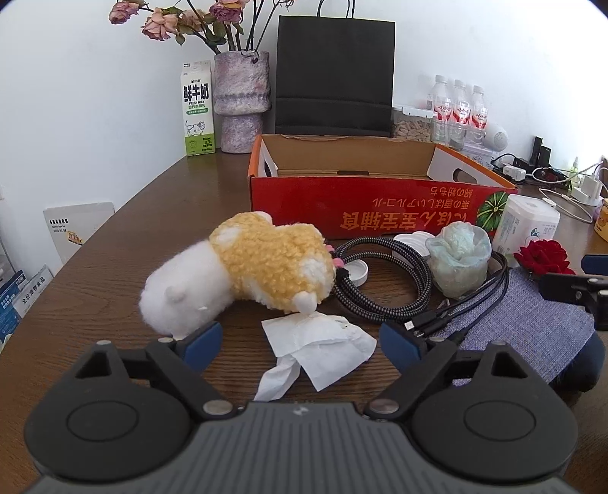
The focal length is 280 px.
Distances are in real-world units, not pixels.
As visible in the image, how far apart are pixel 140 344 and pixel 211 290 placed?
73 millimetres

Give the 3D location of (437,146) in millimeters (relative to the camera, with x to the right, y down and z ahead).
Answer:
(252, -200, 457)

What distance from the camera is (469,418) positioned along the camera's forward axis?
0.048 meters

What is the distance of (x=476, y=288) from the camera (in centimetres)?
20.2

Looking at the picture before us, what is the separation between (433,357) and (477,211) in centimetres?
27.7

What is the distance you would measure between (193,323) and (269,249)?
69 millimetres

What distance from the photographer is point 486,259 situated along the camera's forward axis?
19.0 centimetres

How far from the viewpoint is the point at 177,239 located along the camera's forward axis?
0.296 metres

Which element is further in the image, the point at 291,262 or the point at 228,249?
the point at 228,249

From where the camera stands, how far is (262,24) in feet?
1.698

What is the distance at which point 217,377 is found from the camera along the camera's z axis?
0.160 m

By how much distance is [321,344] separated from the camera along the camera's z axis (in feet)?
0.501

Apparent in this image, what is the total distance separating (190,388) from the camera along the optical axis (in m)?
0.065

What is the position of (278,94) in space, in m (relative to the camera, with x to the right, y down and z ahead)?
(-0.049, -0.342, 0.538)

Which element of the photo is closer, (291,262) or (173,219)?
(291,262)

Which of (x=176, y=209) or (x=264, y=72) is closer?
(x=176, y=209)

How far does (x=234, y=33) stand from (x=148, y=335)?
1.912 ft

